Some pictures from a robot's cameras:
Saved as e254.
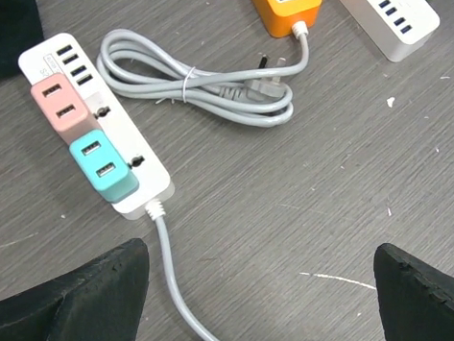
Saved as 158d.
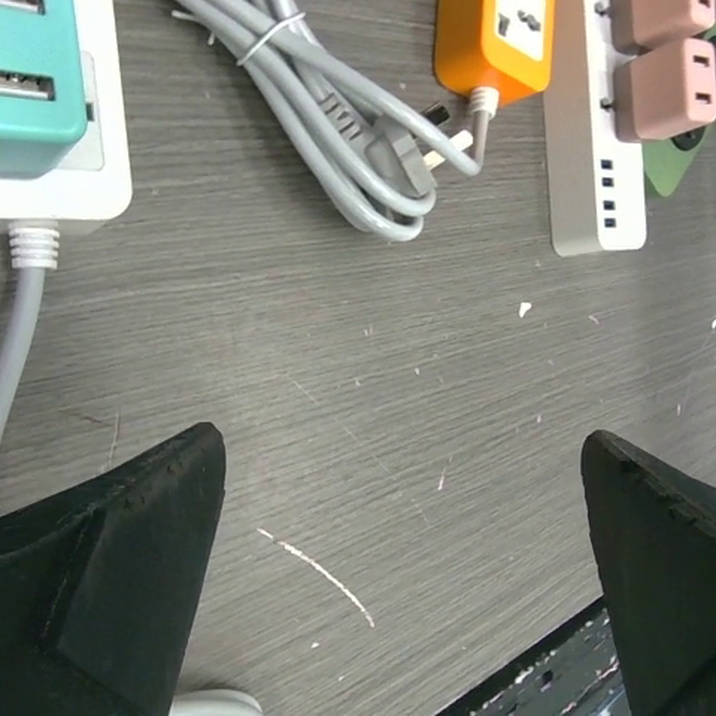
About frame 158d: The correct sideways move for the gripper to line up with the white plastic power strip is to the right.
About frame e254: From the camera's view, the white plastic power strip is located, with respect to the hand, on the left.
